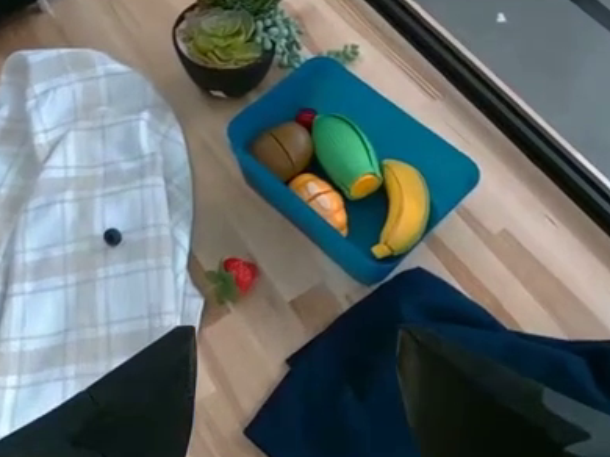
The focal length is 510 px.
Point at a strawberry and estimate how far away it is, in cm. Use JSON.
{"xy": [233, 279], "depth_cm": 41.9}
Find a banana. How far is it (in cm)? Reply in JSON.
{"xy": [407, 190], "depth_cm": 44.2}
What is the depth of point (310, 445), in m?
0.388
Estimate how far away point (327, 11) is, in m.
0.572
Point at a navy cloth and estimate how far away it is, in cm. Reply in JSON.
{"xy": [327, 428], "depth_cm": 39.1}
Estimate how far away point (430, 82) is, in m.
0.528
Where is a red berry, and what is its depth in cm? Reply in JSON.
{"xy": [305, 116], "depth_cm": 48.9}
